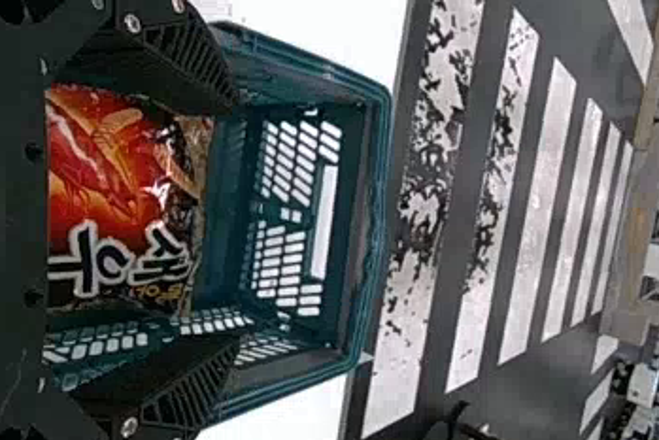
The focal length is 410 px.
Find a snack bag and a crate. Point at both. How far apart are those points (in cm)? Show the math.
Snack bag: pixel (125, 182), depth ≈ 25.7 cm
Crate: pixel (289, 272), depth ≈ 34.1 cm
Difference across the image ≈ 10.7 cm
Depth difference = 34.1 - 25.7 = 8.4 cm
Distance = sqrt(difference across the image^2 + depth difference^2) = sqrt(10.7^2 + 8.4^2) = 13.6 cm
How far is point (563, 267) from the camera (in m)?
3.822
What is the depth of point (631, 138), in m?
5.204
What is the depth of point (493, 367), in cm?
293.9
